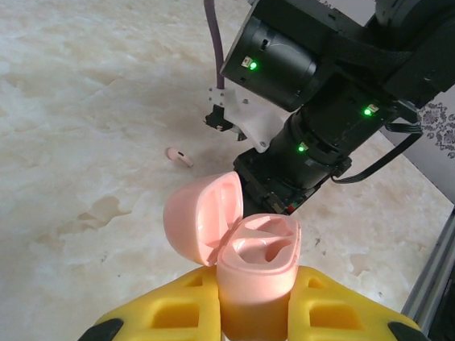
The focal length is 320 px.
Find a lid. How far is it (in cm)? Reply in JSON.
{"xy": [203, 212], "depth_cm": 8.1}
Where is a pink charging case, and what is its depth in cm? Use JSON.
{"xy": [254, 251], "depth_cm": 8.9}
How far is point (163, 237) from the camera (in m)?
0.306
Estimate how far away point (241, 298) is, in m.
0.074
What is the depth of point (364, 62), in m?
0.189
